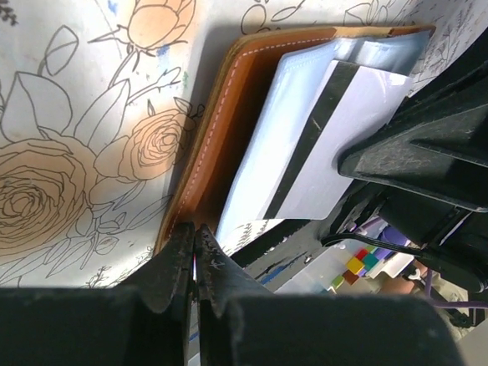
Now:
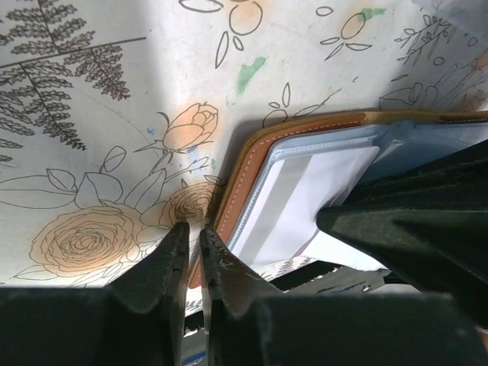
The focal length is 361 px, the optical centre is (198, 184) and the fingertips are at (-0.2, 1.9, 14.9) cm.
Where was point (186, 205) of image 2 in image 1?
[151, 146]
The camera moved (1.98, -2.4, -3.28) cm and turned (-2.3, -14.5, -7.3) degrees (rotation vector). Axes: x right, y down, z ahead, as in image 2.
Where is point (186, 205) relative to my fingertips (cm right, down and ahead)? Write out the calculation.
Same point in image 1: (151, 146)
Lens distortion: small
Corrected for the turn = (151, 146) rotated by (2.3, 14.5, 7.3) degrees = (249, 131)
Shift in y = 131 - 205 = -74 px
Pixels from centre = 131 - 184 = -53 px
Depth = (focal length * move down - pixels from centre * move ahead) / shift = (361 * (-2.4) - (-53) * (-3.28)) / (-74) = (-866.4 - 173.84) / (-74) = -1040.24 / (-74) = 14.1 cm
Right of the camera = (x - centre x) * depth / focal length = (186 - 198) * 14.1 / 361 = -0.5 cm
Down from the camera = (y - centre y) * depth / focal length = (205 - 184) * 14.1 / 361 = 0.8 cm
From the fingertips = (right, down, depth) - fingertips = (-0.5, 0.8, 14.1) - (-0.2, 1.9, 14.9) = (-0.3, -1.1, -0.8) cm
Between the fingers? maybe
